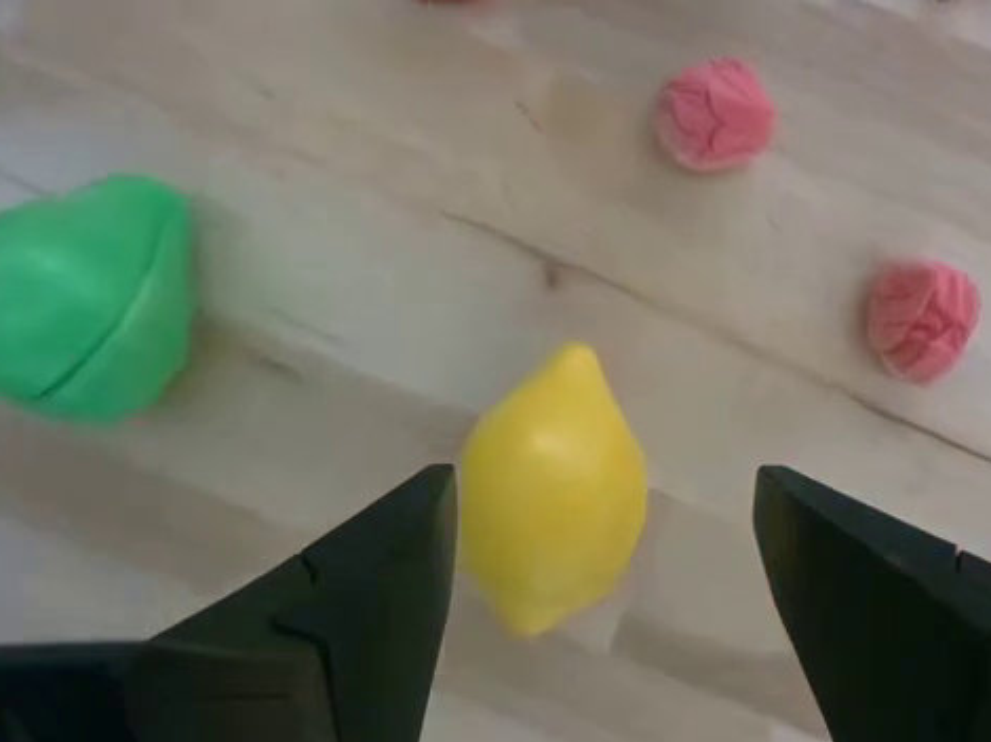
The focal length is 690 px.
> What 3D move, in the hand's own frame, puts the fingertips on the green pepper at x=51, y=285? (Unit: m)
0.116 left, 0.024 up and 0.043 forward
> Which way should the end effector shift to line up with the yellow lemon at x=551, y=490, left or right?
left
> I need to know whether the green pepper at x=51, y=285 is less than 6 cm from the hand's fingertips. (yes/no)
no
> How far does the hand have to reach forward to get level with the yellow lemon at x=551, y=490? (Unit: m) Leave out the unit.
0.027
